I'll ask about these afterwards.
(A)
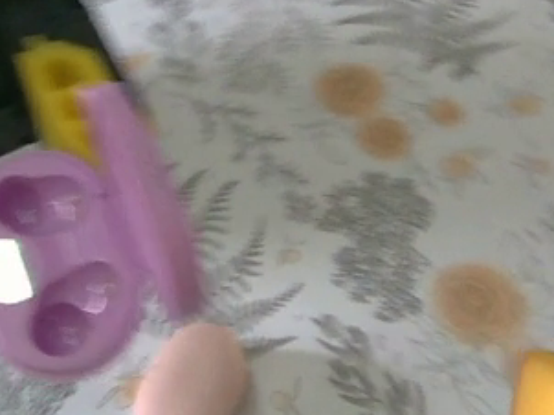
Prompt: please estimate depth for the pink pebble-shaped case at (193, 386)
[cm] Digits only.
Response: 31.7

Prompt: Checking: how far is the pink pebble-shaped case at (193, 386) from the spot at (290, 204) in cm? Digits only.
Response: 11.8

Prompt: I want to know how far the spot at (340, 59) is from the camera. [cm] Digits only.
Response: 44.8

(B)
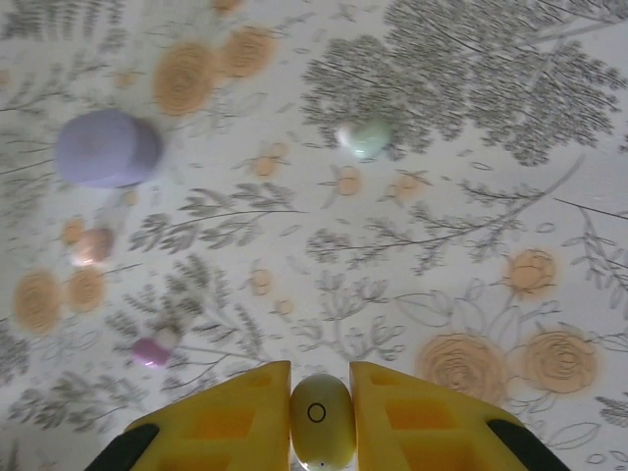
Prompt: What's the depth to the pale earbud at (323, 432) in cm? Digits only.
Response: 8.3

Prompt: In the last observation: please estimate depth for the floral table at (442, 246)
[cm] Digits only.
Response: 17.9

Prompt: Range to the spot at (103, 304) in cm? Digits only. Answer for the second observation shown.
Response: 23.3

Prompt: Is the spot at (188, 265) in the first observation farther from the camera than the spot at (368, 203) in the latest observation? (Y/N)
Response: N

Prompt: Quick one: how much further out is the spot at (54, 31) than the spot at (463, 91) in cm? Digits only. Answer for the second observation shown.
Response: 8.0

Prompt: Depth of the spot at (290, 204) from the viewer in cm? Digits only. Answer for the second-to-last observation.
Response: 39.4

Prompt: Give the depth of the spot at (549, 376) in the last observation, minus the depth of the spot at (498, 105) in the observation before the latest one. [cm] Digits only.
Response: -25.8

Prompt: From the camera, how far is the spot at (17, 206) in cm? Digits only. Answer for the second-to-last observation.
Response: 18.1

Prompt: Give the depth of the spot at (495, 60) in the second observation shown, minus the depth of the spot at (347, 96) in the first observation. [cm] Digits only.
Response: -25.4

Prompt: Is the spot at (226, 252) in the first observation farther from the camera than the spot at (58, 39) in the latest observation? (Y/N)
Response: Y

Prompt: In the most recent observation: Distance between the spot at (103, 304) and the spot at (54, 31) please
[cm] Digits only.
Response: 19.1

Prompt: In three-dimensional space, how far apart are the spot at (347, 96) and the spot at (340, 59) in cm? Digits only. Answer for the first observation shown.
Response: 3.1

